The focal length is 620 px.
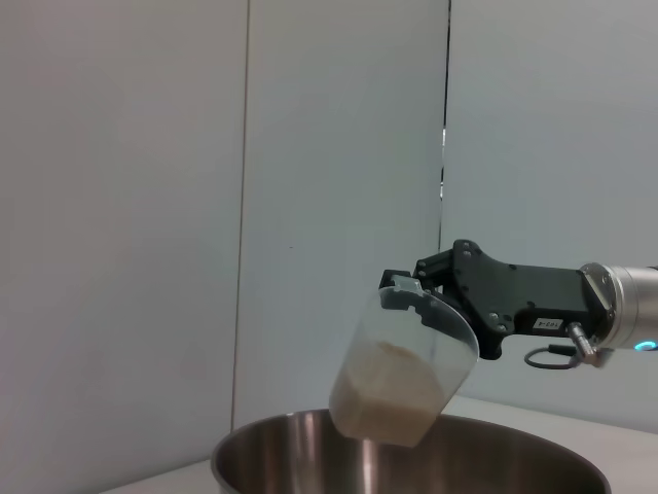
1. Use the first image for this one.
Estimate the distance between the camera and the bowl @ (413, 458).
Approximately 18.5 inches.
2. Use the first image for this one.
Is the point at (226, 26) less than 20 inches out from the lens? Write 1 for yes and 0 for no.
0
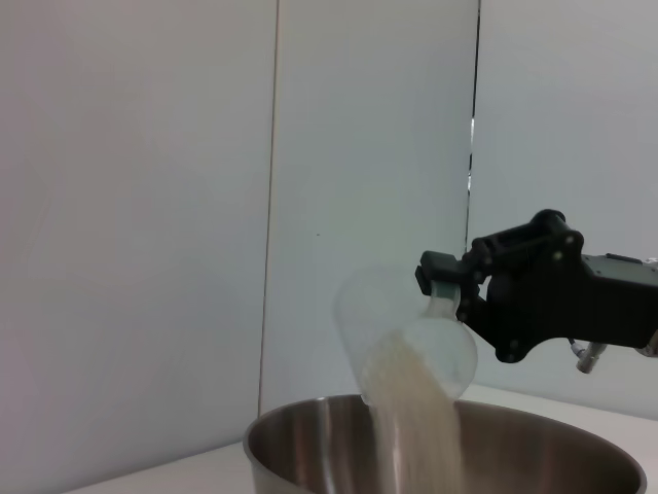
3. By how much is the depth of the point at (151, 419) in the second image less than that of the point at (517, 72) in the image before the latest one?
15.1 inches.
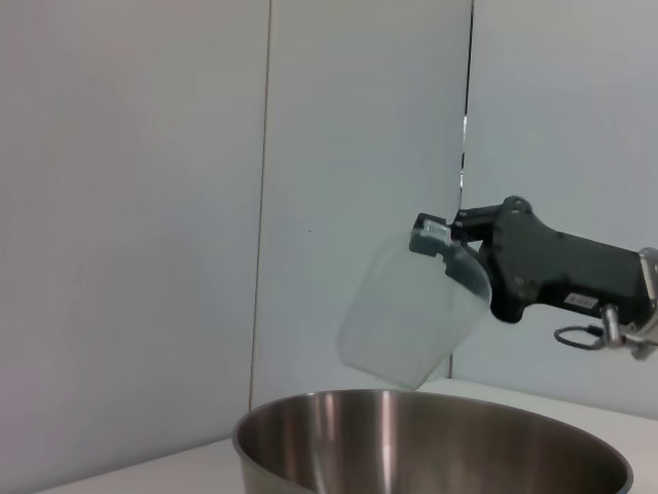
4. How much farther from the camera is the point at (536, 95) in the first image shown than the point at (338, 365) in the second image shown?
6.3 inches.
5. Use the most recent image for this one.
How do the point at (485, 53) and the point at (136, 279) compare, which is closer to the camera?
The point at (136, 279).
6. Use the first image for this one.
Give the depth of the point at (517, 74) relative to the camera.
Approximately 37.7 inches.
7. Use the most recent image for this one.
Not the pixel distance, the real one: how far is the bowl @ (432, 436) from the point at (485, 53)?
Approximately 28.4 inches.
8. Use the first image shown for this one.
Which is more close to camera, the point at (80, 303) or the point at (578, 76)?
The point at (80, 303).
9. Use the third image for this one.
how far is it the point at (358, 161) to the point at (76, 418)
Approximately 17.7 inches.
